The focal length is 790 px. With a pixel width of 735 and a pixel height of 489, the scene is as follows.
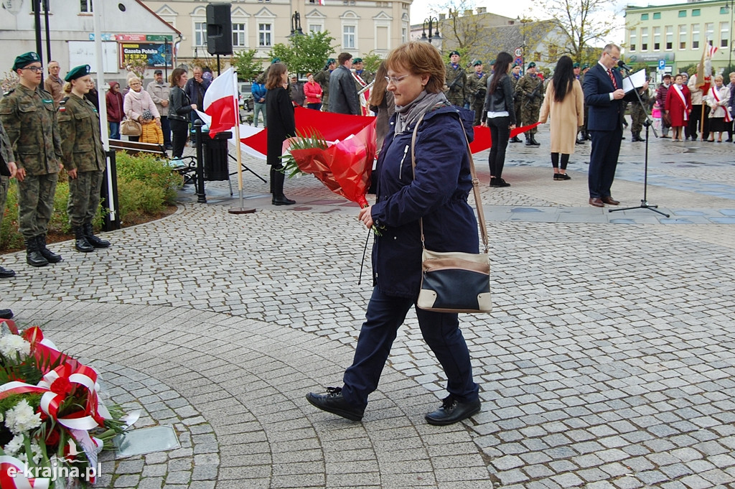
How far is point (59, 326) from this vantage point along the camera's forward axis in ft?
19.5

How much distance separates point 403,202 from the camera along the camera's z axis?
3.74 m

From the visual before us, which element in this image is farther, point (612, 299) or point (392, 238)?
point (612, 299)

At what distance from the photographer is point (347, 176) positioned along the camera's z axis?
3.96 meters

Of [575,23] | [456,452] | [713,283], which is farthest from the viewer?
[575,23]

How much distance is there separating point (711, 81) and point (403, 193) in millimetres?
21436

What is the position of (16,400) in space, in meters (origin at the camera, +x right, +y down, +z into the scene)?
(-1.53, 0.68, 3.43)

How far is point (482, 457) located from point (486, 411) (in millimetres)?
571

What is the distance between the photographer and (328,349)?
537cm

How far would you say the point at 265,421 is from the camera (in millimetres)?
4188

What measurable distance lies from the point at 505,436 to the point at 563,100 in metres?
10.1

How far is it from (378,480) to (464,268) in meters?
1.08

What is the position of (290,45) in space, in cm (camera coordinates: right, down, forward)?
(-669, -1723, 6844)

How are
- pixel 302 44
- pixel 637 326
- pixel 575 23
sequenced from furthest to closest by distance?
1. pixel 302 44
2. pixel 575 23
3. pixel 637 326

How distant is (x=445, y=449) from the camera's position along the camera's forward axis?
3861 millimetres

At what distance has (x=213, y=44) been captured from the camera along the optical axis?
1314 centimetres

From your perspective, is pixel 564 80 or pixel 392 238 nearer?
pixel 392 238

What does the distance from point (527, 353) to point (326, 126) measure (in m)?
8.22

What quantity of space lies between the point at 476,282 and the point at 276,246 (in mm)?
5137

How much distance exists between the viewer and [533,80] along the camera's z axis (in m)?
19.6

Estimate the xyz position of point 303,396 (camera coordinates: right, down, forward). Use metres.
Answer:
(-0.36, 0.87, 4.54)

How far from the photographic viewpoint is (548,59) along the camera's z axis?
149ft
